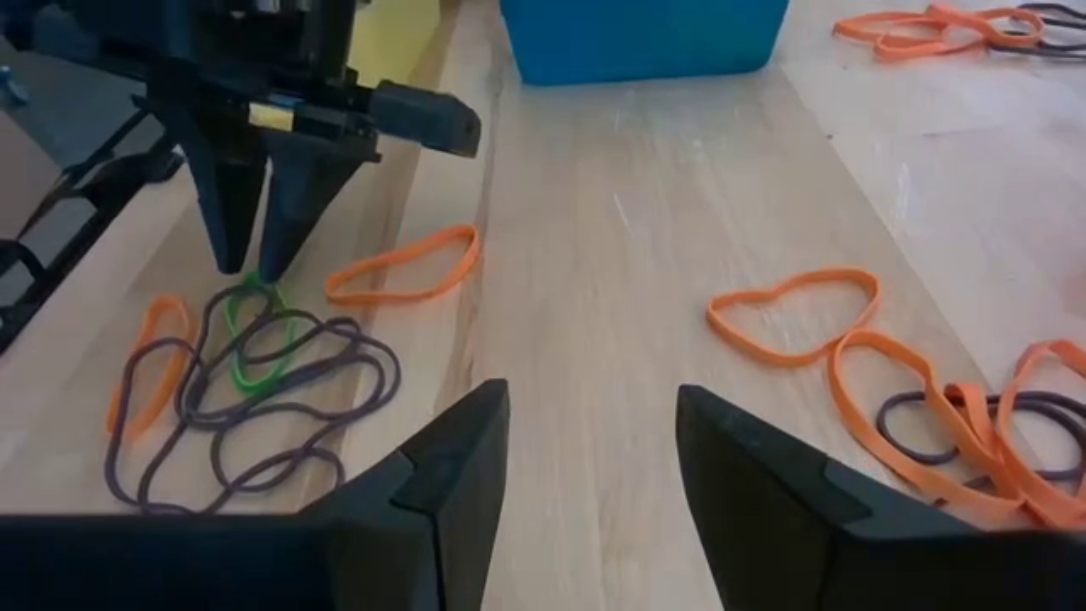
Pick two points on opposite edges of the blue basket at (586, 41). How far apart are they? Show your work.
Physical span ~ 16.7 cm
Edges: (511, 42), (774, 42)
Apparent span = 774 - 511 = 263 px
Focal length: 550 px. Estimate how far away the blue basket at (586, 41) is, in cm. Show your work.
Depth = focal length * physical span / apparent span = 550 * 16.7 / 263 = 34.9 cm
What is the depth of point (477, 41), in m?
0.444
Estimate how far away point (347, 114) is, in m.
0.221
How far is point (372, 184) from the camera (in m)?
0.321
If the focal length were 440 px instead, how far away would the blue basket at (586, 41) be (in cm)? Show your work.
Depth = focal length * physical span / apparent span = 440 * 16.7 / 263 = 27.9 cm
